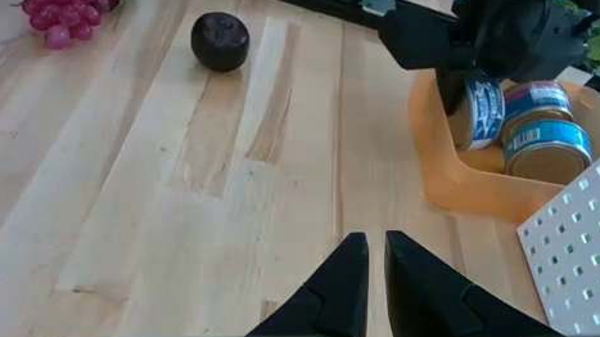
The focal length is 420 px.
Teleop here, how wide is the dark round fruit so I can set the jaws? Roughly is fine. 5 centimetres
